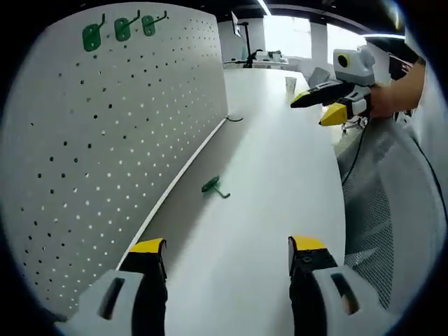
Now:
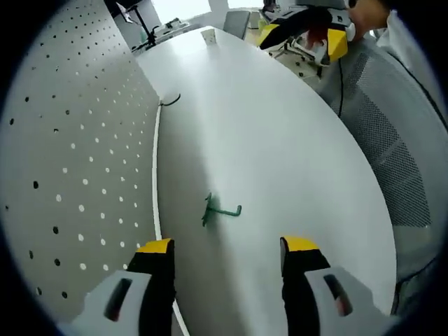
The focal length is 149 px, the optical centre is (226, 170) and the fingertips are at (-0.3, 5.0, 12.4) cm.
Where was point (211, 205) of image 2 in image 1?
[215, 184]
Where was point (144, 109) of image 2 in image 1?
[212, 113]
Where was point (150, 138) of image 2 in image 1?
[202, 138]
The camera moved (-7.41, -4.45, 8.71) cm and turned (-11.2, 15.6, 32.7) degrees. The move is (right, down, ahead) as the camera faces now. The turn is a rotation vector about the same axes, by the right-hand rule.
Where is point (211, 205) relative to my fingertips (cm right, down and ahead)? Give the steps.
In image 1: (215, 184)
Lens distortion: small
Corrected for the turn = (215, 184) rotated by (11.2, -15.6, -32.7) degrees = (176, 172)
Parallax in x = 176 - 211 = -35 px
Pixels from centre = 176 - 226 = -50 px
Depth = (focal length * move right - pixels from centre * move ahead) / parallax = (149 * (-7.41) - (-50) * 8.71) / (-35) = (-1104.09 - (-435.5)) / (-35) = -668.59 / (-35) = 19.1 cm
Right of the camera = (x - centre x) * depth / focal length = (211 - 226) * 19.1 / 149 = -1.9 cm
Down from the camera = (y - centre y) * depth / focal length = (205 - 170) * 19.1 / 149 = 4.5 cm
From the fingertips = (right, down, depth) - fingertips = (-1.9, 4.5, 19.1) - (-0.3, 5.0, 12.4) = (-1.6, -0.5, 6.7) cm
Between the fingers? no
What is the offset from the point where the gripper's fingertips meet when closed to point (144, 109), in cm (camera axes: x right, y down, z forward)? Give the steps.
In image 1: (212, 113)
Lens distortion: too large to triangulate
Estimated depth ≈ 24.5 cm
Right of the camera ≈ -16.3 cm
Down from the camera ≈ -12.2 cm
From the fingertips = (right, down, depth) - fingertips = (-16.3, -12.2, 24.5) - (-0.3, 5.0, 12.4) = (-16.0, -17.2, 12.1) cm
Between the fingers? no
